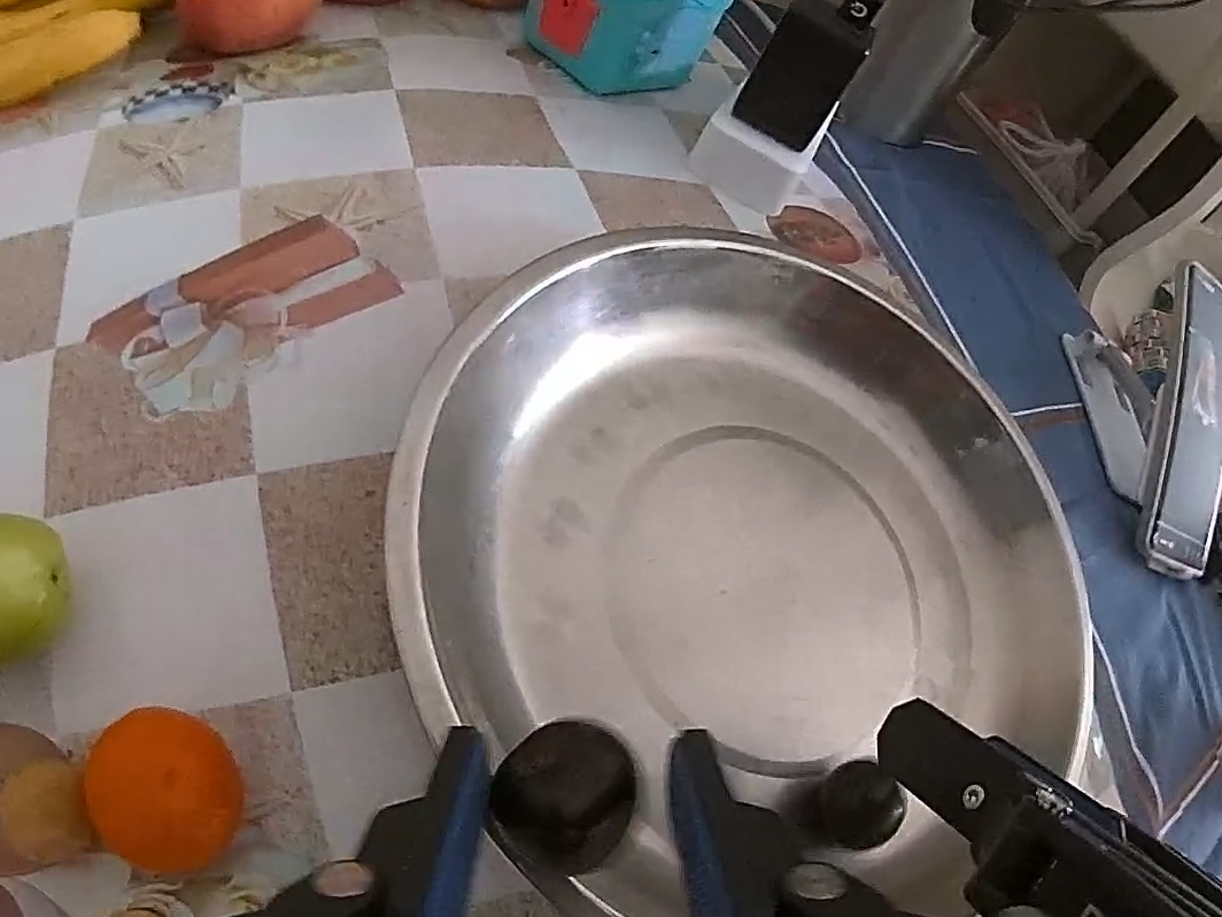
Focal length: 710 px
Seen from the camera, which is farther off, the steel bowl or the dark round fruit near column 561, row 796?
the steel bowl
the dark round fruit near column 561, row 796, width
2.3 cm
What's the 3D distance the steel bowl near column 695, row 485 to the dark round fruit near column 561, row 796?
13.2 cm
